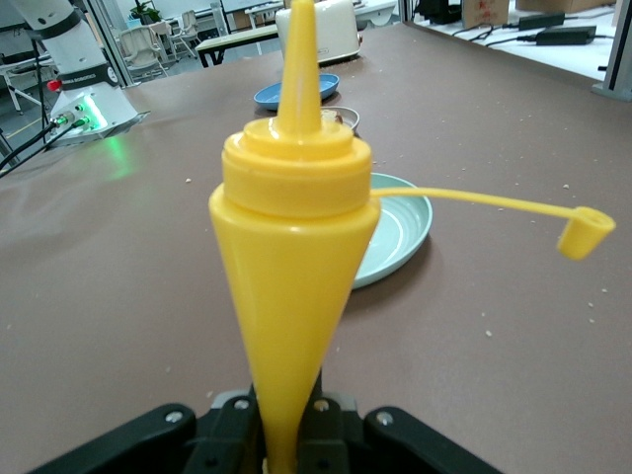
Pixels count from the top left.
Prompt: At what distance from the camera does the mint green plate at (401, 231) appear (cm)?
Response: I'd estimate 37 centimeters.

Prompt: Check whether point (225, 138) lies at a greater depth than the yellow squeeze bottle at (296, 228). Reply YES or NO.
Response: YES

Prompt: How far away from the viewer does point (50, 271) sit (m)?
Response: Maybe 0.46 meters.

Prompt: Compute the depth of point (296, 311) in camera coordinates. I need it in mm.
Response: It's roughly 85 millimeters from the lens.

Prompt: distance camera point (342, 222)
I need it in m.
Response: 0.08 meters or so.

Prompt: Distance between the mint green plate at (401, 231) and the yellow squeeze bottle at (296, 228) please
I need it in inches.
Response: Just about 12 inches.

